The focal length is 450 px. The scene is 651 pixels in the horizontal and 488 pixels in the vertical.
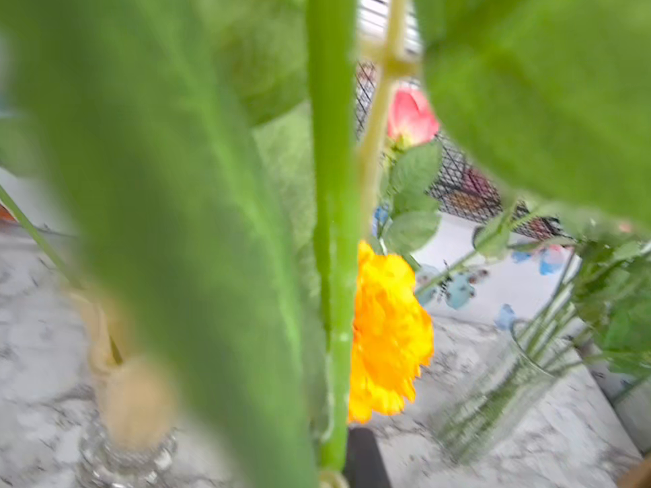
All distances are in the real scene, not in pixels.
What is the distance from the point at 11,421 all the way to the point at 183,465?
6.71 inches

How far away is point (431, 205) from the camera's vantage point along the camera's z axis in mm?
427

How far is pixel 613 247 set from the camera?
49.5 cm

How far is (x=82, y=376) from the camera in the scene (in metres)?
0.510

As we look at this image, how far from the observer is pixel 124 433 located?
0.410 meters

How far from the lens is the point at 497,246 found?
0.424 metres

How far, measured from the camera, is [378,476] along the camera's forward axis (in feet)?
0.269

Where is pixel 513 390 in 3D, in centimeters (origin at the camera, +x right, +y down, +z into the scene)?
(22.4, 16.0, 56.1)

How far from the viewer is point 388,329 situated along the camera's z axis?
0.682 ft

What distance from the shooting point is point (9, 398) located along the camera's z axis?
468 mm

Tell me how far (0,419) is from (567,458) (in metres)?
0.735

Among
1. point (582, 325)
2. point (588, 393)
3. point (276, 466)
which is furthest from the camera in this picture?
point (588, 393)

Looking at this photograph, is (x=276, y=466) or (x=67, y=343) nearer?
(x=276, y=466)

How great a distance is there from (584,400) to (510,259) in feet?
0.849

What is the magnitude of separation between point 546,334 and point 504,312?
0.324m

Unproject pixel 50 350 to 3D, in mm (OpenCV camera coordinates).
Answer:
(-304, 108, 515)

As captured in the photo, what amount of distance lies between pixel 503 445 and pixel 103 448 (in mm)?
526

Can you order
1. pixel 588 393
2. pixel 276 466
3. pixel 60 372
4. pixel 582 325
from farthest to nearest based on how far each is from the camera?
pixel 588 393 > pixel 582 325 > pixel 60 372 > pixel 276 466

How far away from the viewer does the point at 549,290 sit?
867 mm

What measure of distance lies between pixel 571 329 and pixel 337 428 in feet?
1.820

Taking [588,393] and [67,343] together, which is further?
[588,393]

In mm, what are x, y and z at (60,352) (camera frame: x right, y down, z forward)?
(-295, 111, 518)

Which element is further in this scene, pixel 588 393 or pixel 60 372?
pixel 588 393
